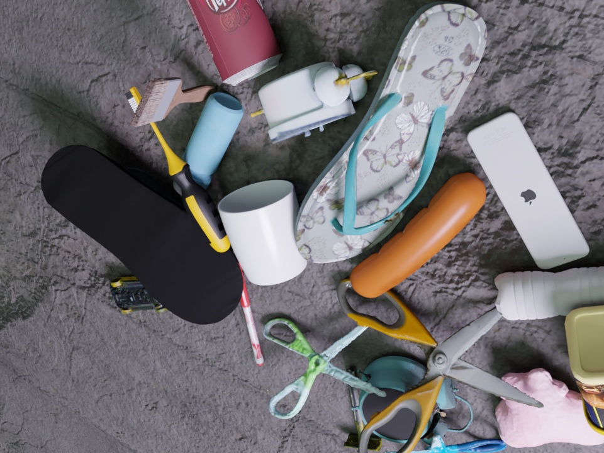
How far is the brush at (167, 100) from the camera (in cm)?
55.3
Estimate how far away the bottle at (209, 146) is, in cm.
62.6
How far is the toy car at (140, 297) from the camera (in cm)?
75.6
